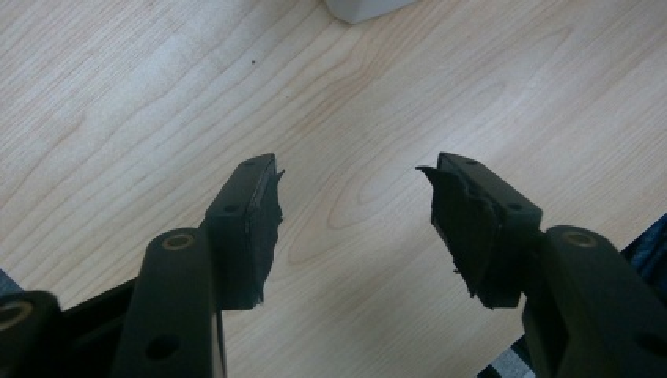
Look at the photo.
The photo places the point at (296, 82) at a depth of 185 millimeters.
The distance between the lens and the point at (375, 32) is 185 millimeters.
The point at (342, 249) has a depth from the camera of 195 millimeters.
